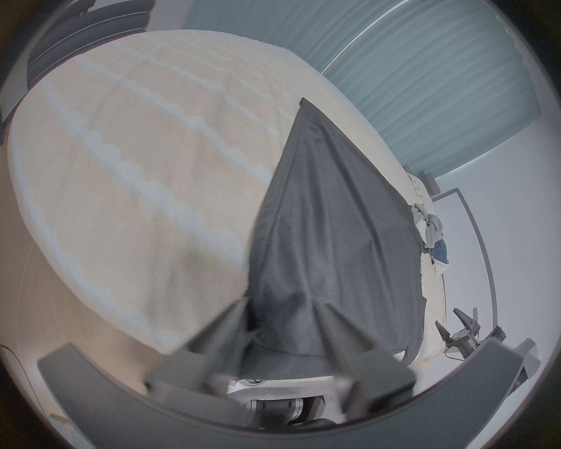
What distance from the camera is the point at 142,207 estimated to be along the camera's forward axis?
78 millimetres

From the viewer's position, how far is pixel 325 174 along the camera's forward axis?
7.88 inches

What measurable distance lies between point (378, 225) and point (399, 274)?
0.119 meters

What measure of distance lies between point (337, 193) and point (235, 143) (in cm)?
14.4

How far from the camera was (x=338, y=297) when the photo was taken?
0.467 ft

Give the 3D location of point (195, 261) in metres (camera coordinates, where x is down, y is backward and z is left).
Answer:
(0.024, -0.089, 0.054)

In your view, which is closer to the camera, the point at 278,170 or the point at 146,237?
the point at 146,237

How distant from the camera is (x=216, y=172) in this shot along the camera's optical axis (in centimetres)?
11.7

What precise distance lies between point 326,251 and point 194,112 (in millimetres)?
200

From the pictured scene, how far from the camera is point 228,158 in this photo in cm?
12.8

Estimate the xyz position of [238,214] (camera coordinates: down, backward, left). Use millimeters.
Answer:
(-7, -117, 32)

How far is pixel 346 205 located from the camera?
0.203 m

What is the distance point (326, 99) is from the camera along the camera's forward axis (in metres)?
0.419

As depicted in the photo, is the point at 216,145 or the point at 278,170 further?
the point at 278,170

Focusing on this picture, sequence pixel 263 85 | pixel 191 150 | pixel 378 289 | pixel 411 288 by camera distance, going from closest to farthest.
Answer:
pixel 191 150 < pixel 378 289 < pixel 263 85 < pixel 411 288

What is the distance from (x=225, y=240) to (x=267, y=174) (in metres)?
0.080

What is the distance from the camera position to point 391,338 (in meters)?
0.177

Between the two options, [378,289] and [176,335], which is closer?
[176,335]

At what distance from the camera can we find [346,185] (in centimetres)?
22.3

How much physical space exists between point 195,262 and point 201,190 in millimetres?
53

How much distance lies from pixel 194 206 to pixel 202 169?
0.034 m

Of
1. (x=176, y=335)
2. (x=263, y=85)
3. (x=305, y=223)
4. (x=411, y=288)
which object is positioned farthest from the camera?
(x=411, y=288)

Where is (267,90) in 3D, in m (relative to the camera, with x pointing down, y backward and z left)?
(-0.247, -0.222, 0.021)
